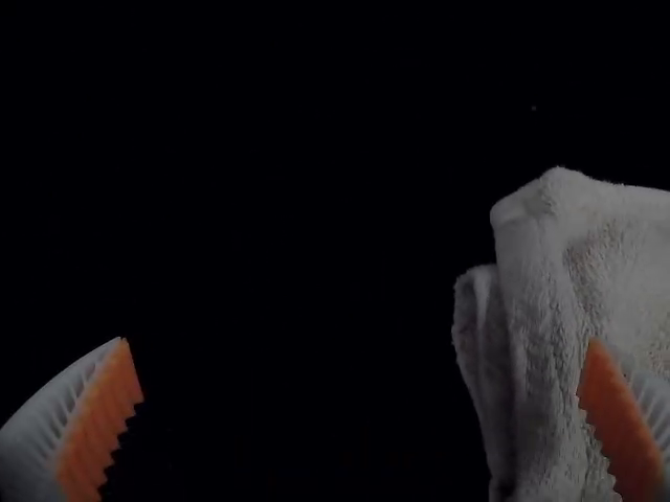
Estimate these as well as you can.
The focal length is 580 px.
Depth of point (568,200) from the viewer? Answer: 7.1 in
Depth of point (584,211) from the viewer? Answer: 7.2 in
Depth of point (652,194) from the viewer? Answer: 7.5 in
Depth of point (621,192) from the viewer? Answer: 7.4 in
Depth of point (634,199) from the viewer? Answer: 7.4 in
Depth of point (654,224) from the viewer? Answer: 7.3 in
